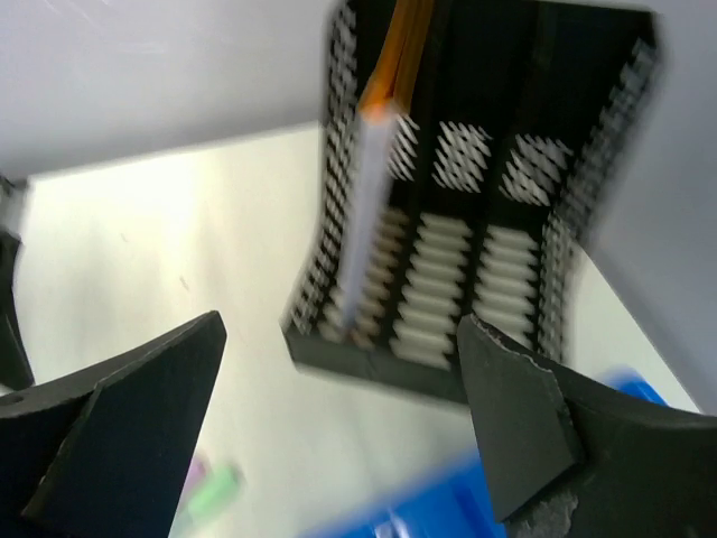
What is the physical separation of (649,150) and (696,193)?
0.07m

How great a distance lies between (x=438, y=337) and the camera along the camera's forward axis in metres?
0.48

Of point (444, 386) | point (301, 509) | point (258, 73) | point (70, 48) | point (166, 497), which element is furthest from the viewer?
point (258, 73)

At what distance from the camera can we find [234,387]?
1.486 feet

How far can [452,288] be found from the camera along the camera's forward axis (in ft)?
1.68

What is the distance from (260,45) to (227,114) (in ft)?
0.41

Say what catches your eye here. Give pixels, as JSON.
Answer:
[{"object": "black mesh file holder", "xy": [471, 281]}]

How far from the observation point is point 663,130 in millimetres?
418

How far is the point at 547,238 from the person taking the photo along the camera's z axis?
0.54 m

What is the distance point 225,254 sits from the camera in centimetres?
54.9

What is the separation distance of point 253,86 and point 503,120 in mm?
393

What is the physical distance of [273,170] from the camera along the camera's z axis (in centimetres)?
63.1

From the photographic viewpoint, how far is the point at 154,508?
3.96 inches

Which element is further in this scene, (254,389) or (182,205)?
(182,205)

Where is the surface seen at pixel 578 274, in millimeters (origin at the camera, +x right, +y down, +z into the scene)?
(265, -2, 525)

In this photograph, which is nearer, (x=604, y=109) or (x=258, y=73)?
(x=604, y=109)

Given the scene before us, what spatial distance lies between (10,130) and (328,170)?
49.7 centimetres

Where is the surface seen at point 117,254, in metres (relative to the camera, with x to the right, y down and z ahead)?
(-0.306, -0.026, 0.551)
